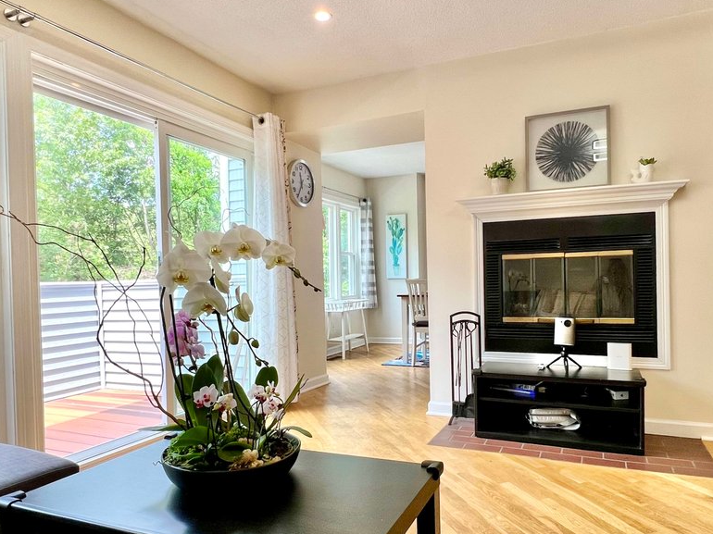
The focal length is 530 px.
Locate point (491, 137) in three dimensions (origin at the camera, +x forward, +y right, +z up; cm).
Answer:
(371, 93, 86)

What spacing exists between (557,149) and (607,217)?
56cm

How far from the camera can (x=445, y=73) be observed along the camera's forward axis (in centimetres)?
388

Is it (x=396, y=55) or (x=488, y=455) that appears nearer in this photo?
(x=488, y=455)

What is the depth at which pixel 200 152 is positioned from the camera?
3.95 m

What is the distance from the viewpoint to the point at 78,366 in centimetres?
292

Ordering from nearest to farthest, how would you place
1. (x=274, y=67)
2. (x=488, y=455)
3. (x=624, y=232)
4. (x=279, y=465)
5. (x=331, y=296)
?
(x=279, y=465) → (x=488, y=455) → (x=624, y=232) → (x=274, y=67) → (x=331, y=296)

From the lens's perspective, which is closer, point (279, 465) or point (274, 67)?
point (279, 465)

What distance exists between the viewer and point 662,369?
10.2 feet

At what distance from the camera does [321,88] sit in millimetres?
4432

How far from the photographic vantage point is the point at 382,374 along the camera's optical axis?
214 inches

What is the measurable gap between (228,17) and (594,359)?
3044mm

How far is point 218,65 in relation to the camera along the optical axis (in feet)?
13.1

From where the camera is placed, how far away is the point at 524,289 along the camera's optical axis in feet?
11.6

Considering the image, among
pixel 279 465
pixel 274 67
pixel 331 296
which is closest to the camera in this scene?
pixel 279 465

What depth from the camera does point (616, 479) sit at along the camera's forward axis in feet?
7.75

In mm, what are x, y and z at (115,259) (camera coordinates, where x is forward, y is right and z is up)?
(3112, -1371, 21)

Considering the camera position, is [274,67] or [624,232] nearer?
[624,232]

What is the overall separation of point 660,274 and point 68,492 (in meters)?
3.24

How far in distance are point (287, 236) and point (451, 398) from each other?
1818 millimetres

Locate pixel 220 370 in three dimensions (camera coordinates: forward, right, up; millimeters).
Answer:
(1313, -337, -266)

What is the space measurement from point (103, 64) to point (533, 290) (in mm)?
2884

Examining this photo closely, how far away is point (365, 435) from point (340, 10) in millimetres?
2515
